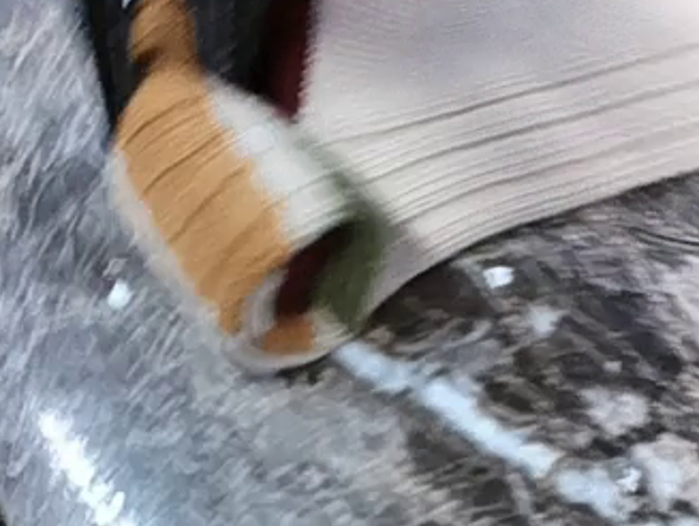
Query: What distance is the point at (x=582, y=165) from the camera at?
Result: 13.7 cm
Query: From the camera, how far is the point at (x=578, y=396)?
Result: 11.4 cm
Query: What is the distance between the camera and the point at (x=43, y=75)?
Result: 17.5 cm
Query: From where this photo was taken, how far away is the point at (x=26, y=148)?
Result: 16.2 cm
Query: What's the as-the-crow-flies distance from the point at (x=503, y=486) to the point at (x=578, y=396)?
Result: 2.0 cm
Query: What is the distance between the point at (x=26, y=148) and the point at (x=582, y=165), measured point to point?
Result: 12.4 cm
